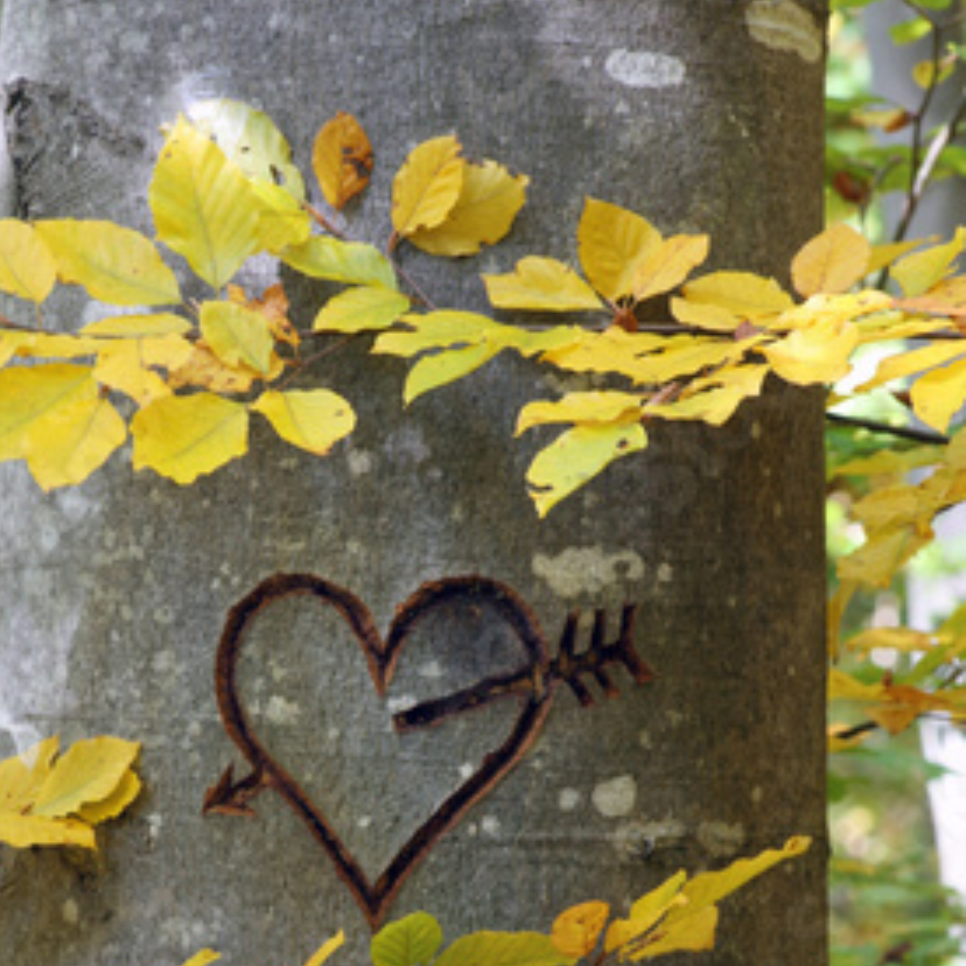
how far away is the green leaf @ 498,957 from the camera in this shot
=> approx. 112.5 centimeters
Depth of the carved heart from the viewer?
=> approx. 117.3 centimeters
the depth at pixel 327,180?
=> approx. 117.0 centimeters
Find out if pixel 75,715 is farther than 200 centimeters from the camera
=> nope
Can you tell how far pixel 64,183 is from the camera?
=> approx. 124.0 centimeters
